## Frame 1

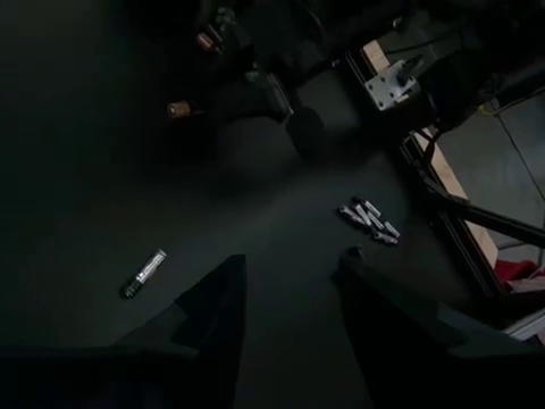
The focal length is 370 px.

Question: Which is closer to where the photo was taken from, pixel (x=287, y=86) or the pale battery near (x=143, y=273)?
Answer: The pale battery near (x=143, y=273).

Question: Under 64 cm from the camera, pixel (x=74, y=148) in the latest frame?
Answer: Yes.

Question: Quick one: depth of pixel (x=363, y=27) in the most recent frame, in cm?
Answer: 30.9 cm.

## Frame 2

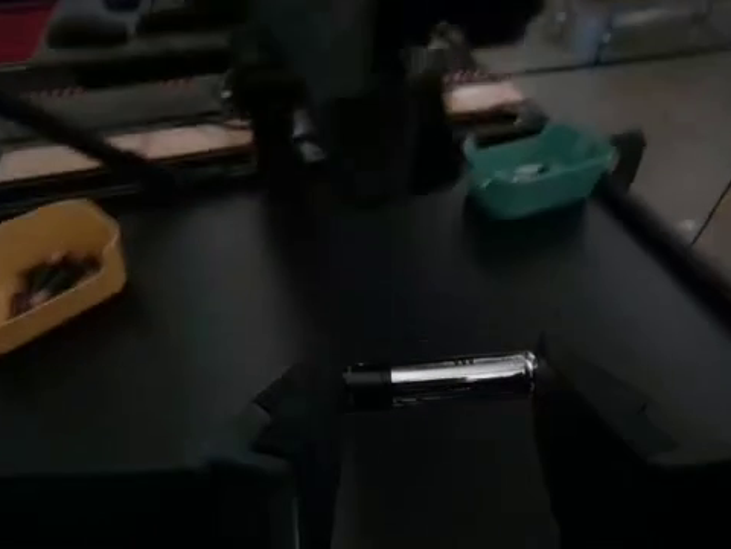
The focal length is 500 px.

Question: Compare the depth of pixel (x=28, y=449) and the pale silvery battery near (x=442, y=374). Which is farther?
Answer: Pixel (x=28, y=449).

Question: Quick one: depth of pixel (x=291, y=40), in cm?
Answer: 14.0 cm.

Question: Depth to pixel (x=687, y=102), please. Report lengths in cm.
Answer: 257.7 cm.

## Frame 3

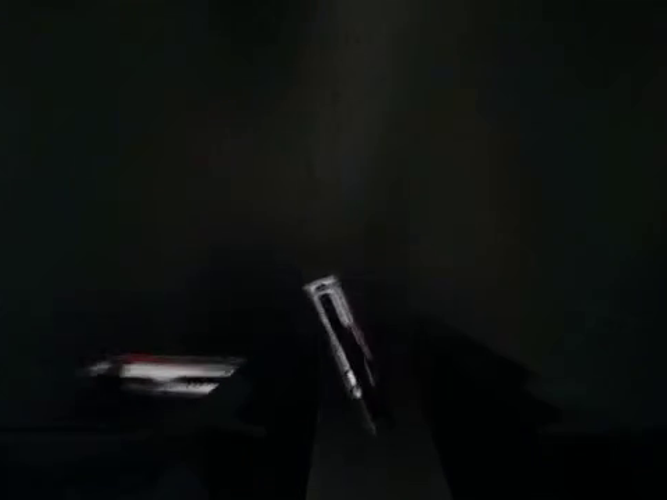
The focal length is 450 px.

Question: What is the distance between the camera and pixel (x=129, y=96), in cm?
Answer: 11.8 cm.

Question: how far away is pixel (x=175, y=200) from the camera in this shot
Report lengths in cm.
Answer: 11.8 cm.

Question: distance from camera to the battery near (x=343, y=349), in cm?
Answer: 12.2 cm.

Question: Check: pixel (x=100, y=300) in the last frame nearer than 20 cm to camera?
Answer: Yes.

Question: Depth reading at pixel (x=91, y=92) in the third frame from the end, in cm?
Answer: 30.4 cm.

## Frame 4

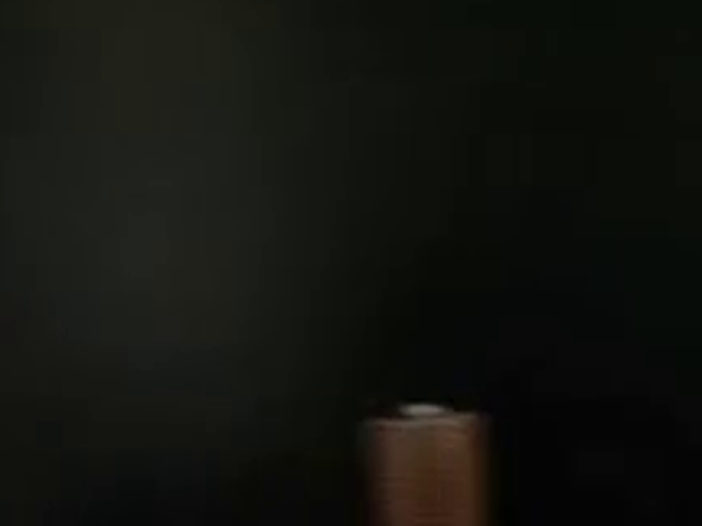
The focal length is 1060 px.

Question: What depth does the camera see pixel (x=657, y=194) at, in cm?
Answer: 13.7 cm.

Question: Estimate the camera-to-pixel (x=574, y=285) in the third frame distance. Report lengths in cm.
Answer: 13.5 cm.

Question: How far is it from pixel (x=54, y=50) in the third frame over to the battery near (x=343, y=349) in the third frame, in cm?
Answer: 11.0 cm.

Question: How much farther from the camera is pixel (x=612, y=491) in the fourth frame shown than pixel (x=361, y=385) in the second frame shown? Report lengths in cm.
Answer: 3.1 cm.

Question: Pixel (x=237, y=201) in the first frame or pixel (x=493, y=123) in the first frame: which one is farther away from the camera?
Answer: Pixel (x=493, y=123) in the first frame.

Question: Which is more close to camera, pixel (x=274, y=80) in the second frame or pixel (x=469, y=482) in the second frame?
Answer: Pixel (x=469, y=482) in the second frame.

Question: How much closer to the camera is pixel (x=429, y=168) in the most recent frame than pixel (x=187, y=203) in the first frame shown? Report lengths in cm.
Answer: 19.2 cm.

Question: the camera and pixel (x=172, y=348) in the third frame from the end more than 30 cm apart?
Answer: Yes.

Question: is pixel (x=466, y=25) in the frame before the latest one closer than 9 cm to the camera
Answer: No.

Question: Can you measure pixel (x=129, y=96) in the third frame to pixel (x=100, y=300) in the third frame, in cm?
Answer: 5.4 cm.

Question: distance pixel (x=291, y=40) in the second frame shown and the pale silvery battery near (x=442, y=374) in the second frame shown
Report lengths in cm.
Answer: 10.1 cm.

